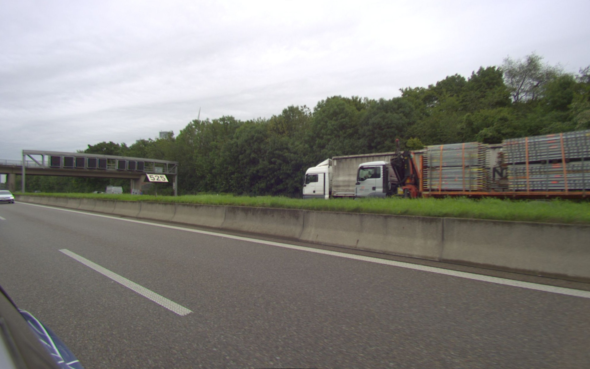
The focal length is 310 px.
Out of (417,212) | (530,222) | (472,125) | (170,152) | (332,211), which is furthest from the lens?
(170,152)

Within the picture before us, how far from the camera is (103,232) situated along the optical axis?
10.8m

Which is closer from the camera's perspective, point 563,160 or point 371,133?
point 563,160

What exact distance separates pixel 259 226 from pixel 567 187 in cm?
1201

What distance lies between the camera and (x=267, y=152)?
173 ft

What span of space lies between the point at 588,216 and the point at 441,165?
953cm

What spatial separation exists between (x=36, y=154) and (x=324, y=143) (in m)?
48.7

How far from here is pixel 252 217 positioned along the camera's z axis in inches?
377

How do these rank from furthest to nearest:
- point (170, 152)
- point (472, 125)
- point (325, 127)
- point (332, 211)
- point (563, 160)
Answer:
point (170, 152) → point (325, 127) → point (472, 125) → point (563, 160) → point (332, 211)

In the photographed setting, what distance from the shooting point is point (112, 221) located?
1409 cm

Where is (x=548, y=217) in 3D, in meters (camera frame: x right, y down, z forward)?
(4.24, 0.55, 5.04)

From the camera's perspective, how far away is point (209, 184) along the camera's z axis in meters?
63.7

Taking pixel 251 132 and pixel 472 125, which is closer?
pixel 472 125

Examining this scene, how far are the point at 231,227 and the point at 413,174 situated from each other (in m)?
9.26

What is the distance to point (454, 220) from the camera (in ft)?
19.1

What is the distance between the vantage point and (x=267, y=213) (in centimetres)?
922

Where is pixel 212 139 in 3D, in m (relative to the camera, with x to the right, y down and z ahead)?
(-17.31, -9.52, 67.90)

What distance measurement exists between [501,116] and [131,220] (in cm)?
3464

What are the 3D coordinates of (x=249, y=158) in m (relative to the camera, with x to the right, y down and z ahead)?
(-7.46, -4.42, 56.21)

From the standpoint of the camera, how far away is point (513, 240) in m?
5.19

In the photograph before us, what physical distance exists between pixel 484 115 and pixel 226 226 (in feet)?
108

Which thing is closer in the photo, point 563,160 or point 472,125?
point 563,160

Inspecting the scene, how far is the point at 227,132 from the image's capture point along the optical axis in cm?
6749
